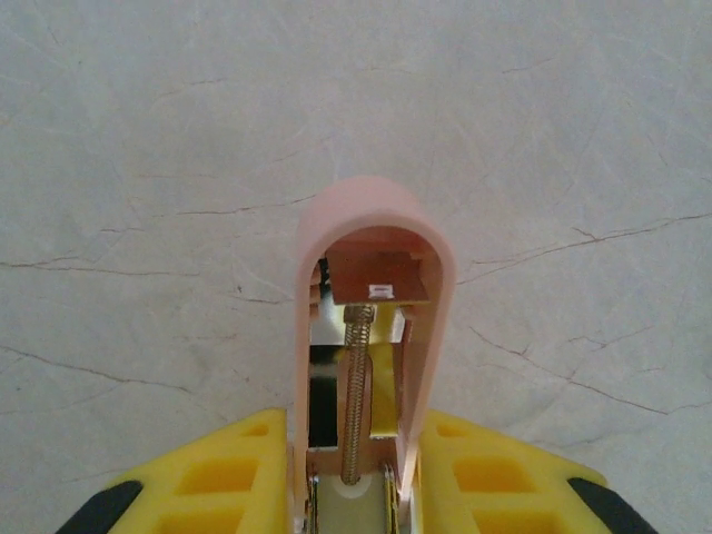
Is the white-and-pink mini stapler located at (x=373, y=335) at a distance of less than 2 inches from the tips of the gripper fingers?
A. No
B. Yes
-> B.
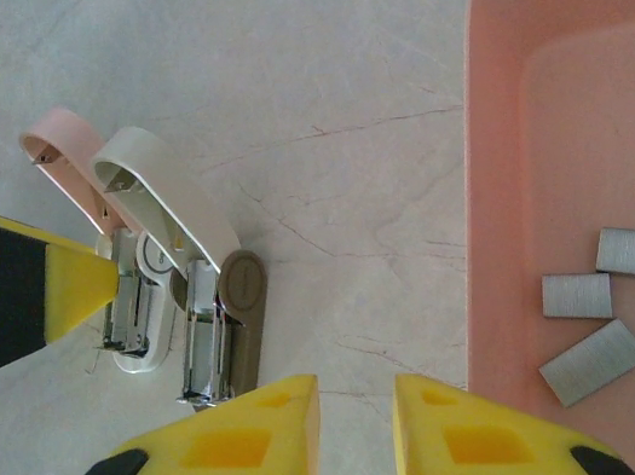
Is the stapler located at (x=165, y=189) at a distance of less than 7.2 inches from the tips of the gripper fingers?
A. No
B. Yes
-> B.
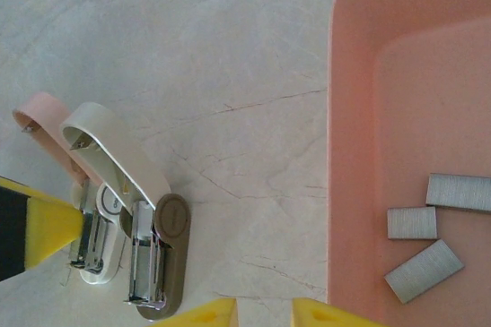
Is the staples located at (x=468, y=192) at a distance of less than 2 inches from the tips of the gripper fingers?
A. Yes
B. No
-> B.
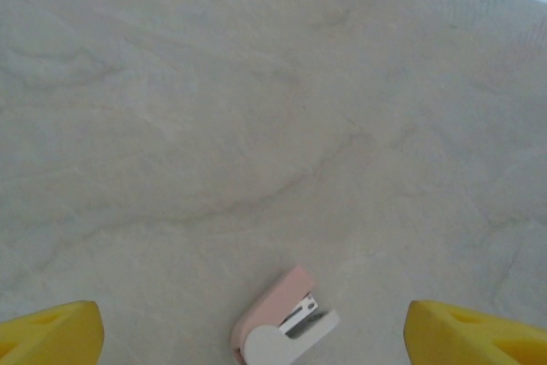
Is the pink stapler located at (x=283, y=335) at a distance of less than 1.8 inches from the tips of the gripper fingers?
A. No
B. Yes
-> A.
